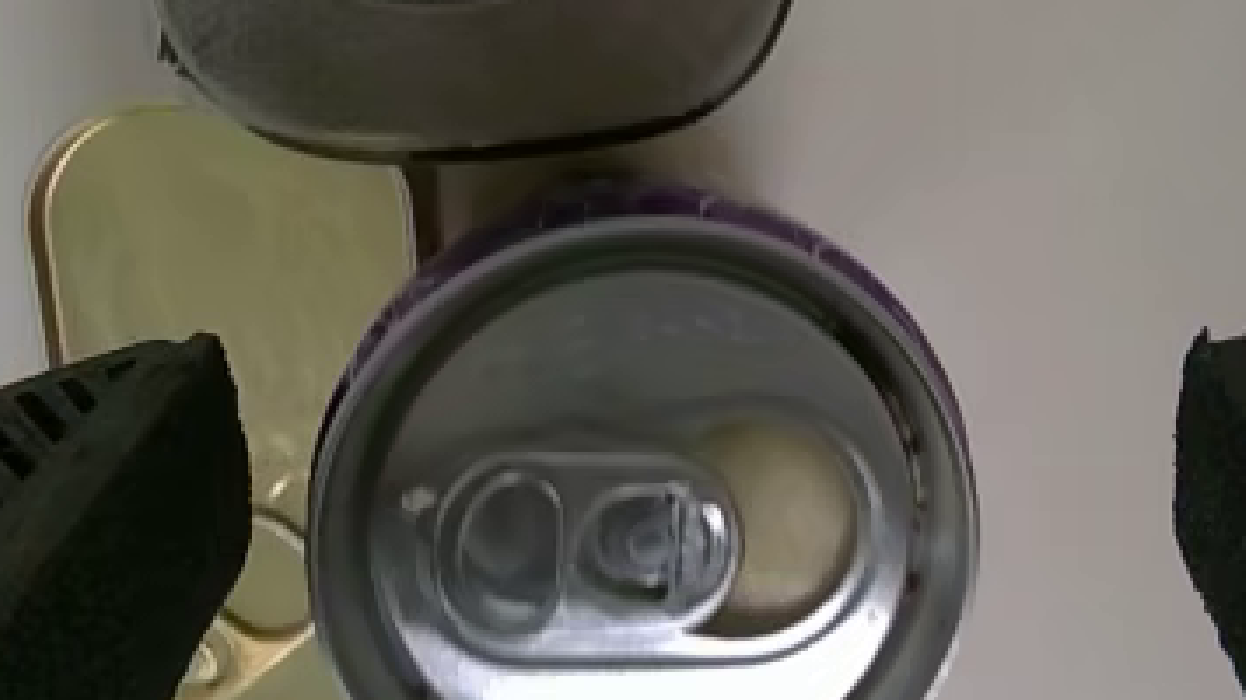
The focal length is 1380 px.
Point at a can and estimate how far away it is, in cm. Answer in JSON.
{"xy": [649, 509], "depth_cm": 11.2}
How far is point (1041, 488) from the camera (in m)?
0.28
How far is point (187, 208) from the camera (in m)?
0.20
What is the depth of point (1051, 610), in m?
0.28
